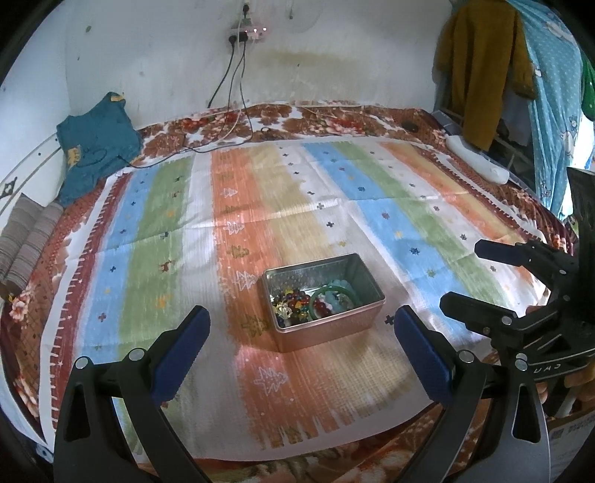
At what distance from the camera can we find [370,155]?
746 mm

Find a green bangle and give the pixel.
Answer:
(332, 303)

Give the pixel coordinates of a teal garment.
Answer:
(97, 143)

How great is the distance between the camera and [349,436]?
181 mm

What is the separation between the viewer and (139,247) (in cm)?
38.1

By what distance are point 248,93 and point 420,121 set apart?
90.7cm

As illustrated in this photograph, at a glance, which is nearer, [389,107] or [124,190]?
[124,190]

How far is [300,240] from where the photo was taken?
1.413ft

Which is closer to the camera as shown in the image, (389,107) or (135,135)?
(135,135)

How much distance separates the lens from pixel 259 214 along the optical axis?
1.551 feet

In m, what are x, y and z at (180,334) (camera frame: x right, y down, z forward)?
(-0.051, 0.038, 0.082)

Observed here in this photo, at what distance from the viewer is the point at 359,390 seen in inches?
8.94

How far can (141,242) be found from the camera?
1.278 feet

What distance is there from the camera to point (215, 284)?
0.337 m

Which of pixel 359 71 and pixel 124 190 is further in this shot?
pixel 359 71

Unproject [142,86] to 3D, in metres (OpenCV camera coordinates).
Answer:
(-0.743, -0.741, 0.676)

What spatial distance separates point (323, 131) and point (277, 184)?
0.478 m

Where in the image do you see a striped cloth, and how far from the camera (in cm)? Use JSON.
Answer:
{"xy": [208, 208], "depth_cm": 48.1}

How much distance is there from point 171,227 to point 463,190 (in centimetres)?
90.3

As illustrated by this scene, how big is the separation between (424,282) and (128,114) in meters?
1.329
